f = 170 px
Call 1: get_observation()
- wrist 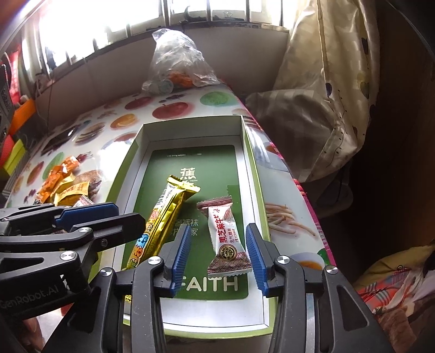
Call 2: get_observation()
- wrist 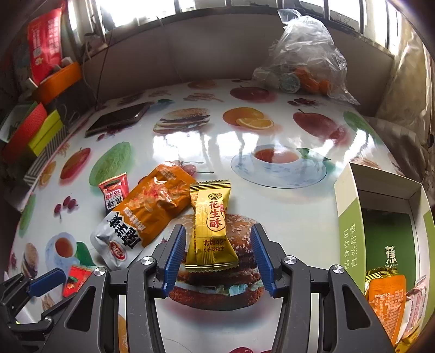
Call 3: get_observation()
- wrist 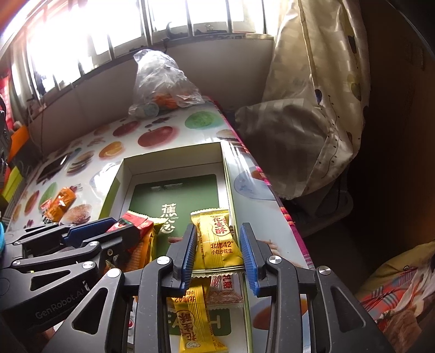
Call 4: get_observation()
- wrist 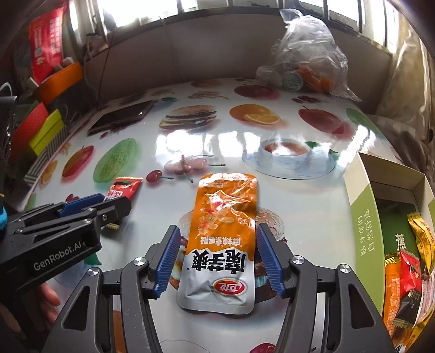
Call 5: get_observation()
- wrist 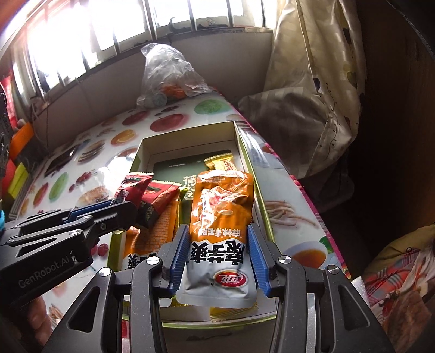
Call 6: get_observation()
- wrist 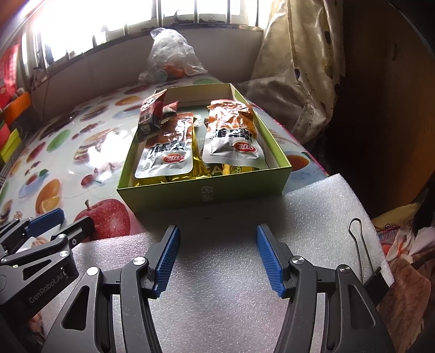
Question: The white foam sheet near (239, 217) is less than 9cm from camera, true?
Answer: No

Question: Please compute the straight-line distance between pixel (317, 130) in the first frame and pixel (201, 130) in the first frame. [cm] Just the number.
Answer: 38.4

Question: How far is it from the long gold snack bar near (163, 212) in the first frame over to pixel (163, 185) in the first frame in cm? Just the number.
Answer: 5.5

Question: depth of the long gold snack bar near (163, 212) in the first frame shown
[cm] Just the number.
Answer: 14.2

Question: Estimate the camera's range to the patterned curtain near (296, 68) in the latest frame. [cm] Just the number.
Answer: 42.1

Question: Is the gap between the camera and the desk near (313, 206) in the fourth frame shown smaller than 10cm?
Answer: No

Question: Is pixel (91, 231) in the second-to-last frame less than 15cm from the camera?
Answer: Yes

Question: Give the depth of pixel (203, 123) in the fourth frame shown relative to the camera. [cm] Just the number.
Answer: 23.2

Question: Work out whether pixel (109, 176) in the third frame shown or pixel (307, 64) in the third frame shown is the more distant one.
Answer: pixel (307, 64) in the third frame shown

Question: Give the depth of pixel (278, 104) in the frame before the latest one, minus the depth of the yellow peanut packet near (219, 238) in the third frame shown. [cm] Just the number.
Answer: 35.4

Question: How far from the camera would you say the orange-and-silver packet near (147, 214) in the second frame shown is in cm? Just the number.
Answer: 13.9

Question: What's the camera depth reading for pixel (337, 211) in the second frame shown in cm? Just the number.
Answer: 12.8

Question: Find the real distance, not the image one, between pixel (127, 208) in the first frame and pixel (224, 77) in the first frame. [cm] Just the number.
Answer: 56.3

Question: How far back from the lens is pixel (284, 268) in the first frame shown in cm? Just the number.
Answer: 7.0

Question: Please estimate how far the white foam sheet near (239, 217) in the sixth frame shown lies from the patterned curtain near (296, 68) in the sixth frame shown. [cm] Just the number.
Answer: 57.1

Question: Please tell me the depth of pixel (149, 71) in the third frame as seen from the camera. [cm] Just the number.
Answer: 33.0

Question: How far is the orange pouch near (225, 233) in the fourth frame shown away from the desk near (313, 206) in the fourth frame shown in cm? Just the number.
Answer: 8.2

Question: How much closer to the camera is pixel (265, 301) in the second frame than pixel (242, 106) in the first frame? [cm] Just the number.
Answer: 22.9

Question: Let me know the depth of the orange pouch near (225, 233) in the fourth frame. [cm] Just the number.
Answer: 11.9

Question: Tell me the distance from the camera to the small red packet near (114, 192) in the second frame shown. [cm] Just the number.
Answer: 15.2

